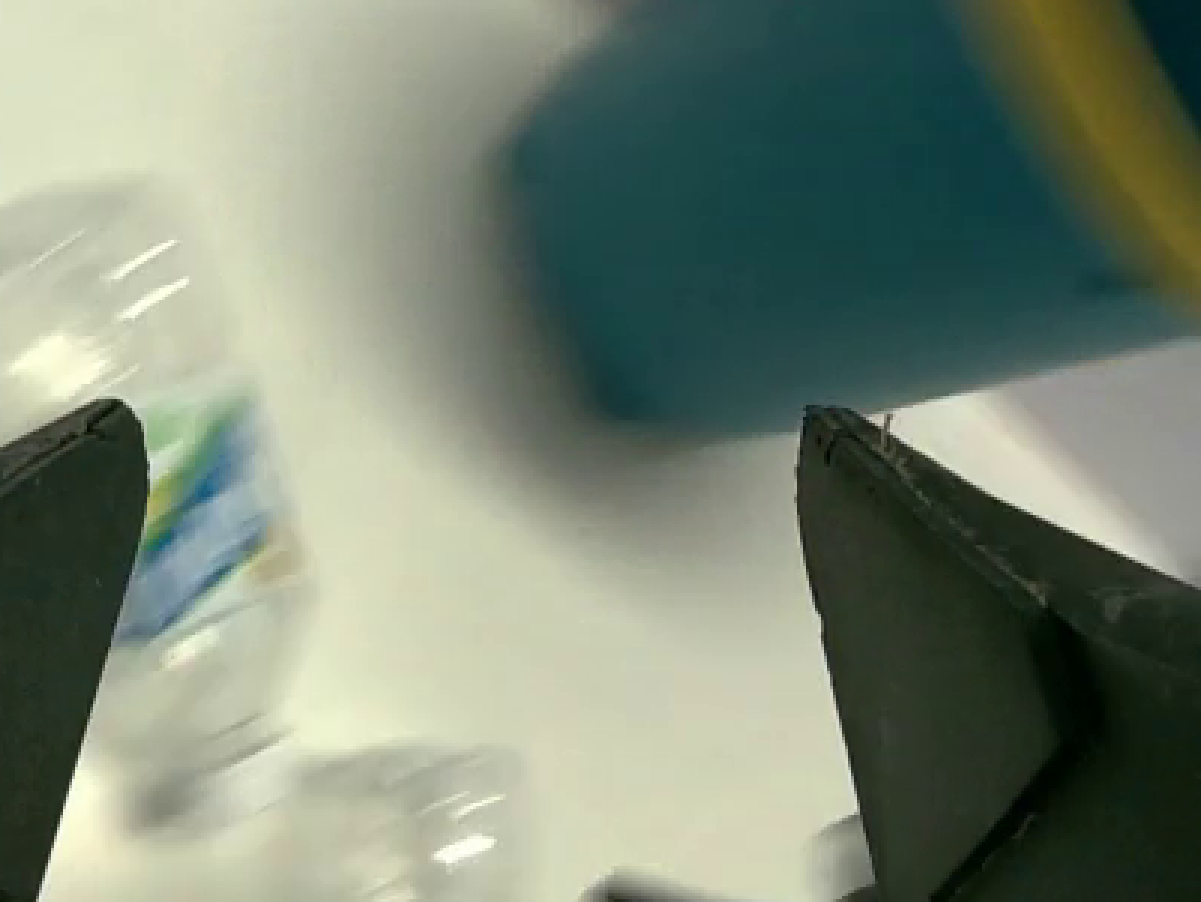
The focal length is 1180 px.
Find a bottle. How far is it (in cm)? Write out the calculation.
Location: (73, 301)
Edge pixels: (19, 202), (256, 753)
Size in pixels = sqrt((256 - 19)^2 + (753 - 202)^2) = 600 px
True size: about 20.8 cm
Distance = focal length * true size / size in pixels = 1180 * 20.8 / 600 = 40.9 cm
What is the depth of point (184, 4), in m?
0.484
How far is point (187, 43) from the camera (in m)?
0.479
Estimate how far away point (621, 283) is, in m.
0.464
